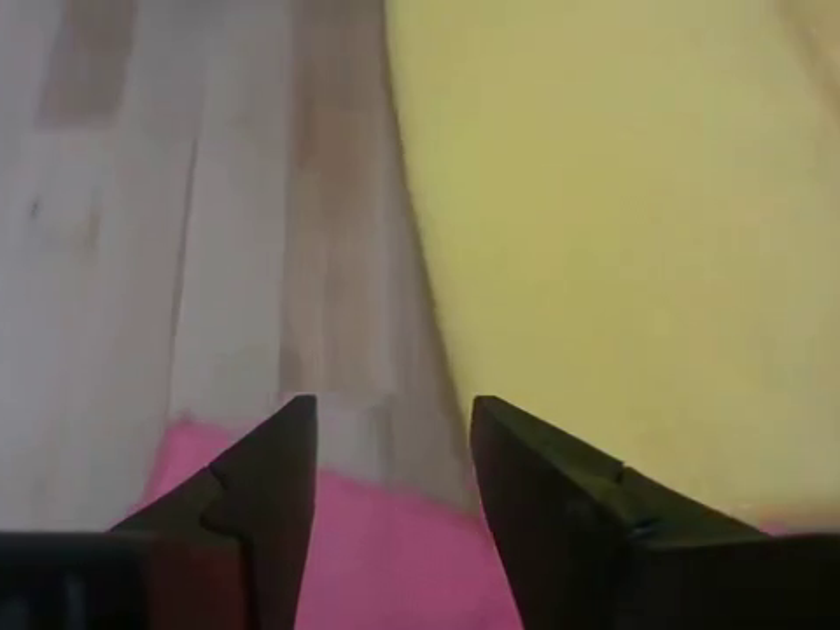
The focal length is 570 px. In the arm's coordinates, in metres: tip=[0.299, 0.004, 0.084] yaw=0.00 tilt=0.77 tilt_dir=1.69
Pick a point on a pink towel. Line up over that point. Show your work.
Pink towel: pixel (403, 571)
Going straight down, the gripper lands at: (404, 482)
Error right in the image ≈ -0.001 m
Error up in the image ≈ -0.028 m
Image right, in the arm's axes = (cos(yaw), sin(yaw)) = (cos(0.00), sin(0.00)) = (1.000, 0.000)
Image up, in the arm's axes = (-sin(yaw), cos(yaw)) = (0.000, 1.000)
Move = error right × image right + error up × image up = -0.001 × (1.000, 0.000) + (-0.028) × (0.000, 1.000) = (-0.001, -0.028) m
Goal = tip + move = (0.299, 0.004) + (-0.001, -0.028) = (0.298, -0.024) m
Distance to move = √((-0.001)² + (-0.028)²) = 0.028 m
Lined up already (within 0.02 m)? 0.028 ≥ 0.02, so no
